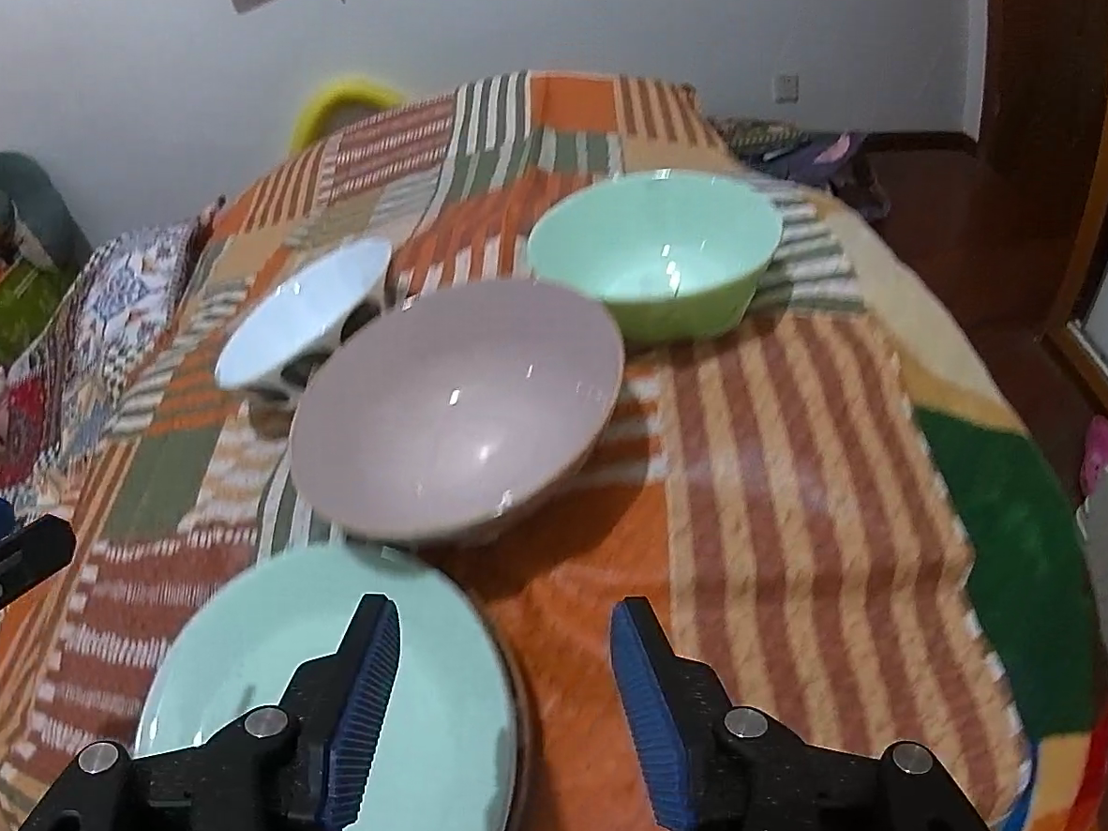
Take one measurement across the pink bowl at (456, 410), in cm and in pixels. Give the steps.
Physical size ~ 15.3 cm
Edge pixels: (298, 494), (620, 333)
Apparent size = sqrt((620 - 298)**2 + (494 - 333)**2) = 360 px
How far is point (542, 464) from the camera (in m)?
0.25
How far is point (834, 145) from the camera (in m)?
1.08
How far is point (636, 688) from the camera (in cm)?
9.5
